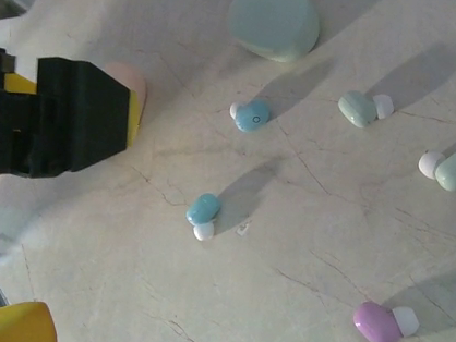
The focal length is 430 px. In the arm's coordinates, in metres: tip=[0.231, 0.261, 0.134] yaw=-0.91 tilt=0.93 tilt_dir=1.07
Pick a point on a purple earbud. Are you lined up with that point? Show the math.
Purple earbud: at (379, 324)
Where the gripper would land if lowered straight down: (389, 323)
Offset right in the image ≈ -0.004 m
Offset up in the image ≈ 0.001 m
Image right, in the arm's axes = (cos(yaw), sin(yaw)) = (cos(-0.91), sin(-0.91)) = (0.614, -0.790)
Image up, in the arm's axes = (-sin(yaw), cos(yaw)) = (0.790, 0.614)
Move = offset right × image right + offset up × image up = -0.004 × (0.614, -0.790) + 0.001 × (0.790, 0.614) = (-0.002, 0.004) m
Target = tip + move = (0.231, 0.261) + (-0.002, 0.004) = (0.229, 0.265) m
Length of the move = √((-0.002)² + 0.004²) = 0.004 m
Lined up (within 0.02 m)? 0.004 < 0.02, so yes
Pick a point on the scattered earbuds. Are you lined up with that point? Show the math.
Scattered earbuds: at (251, 114)
Where the gripper would land if lowered straight down: (389, 323)
Offset right in the image ≈ -0.066 m
Offset up in the image ≈ 0.117 m
Image right, in the arm's axes = (cos(yaw), sin(yaw)) = (cos(-0.91), sin(-0.91)) = (0.614, -0.790)
Image up, in the arm's axes = (-sin(yaw), cos(yaw)) = (0.790, 0.614)
Move = offset right × image right + offset up × image up = -0.066 × (0.614, -0.790) + 0.117 × (0.790, 0.614) = (0.052, 0.124) m
Target = tip + move = (0.231, 0.261) + (0.052, 0.124) = (0.283, 0.385) m
Length of the move = √(0.052² + 0.124²) = 0.134 m
Lined up (within 0.02 m)? 0.134 ≥ 0.02, so no
